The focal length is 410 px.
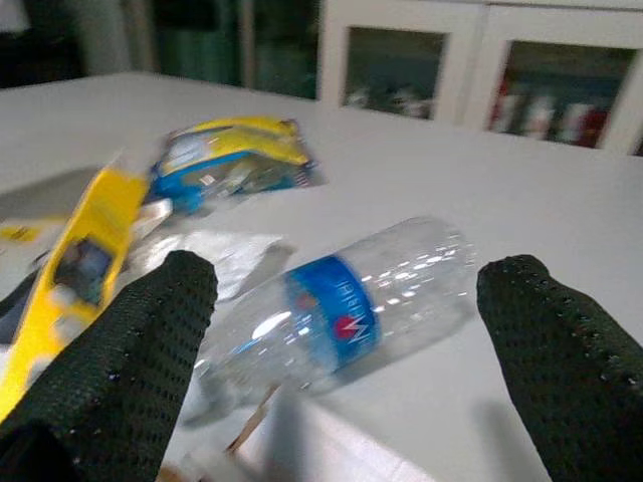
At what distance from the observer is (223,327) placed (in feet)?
0.585

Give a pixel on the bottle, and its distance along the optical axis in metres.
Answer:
(342, 311), 0.172 metres

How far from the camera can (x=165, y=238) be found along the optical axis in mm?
268

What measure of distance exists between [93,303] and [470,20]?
0.935 meters

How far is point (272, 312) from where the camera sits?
0.171m

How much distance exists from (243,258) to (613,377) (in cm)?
21.3

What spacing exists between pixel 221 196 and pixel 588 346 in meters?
0.309

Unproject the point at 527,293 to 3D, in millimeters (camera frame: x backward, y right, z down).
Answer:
(-81, 41, 11)

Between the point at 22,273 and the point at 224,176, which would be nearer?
the point at 22,273

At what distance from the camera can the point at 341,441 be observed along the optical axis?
0.150m

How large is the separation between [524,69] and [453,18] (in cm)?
19.6

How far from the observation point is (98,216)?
0.224 m

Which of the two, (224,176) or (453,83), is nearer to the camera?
(224,176)

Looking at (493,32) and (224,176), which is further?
(493,32)

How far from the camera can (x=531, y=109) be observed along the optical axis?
93.4 centimetres

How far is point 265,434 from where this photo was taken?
6.07 inches

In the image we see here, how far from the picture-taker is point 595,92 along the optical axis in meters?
0.880

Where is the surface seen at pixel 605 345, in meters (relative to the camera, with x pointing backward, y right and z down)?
(-0.064, 0.044, 0.017)
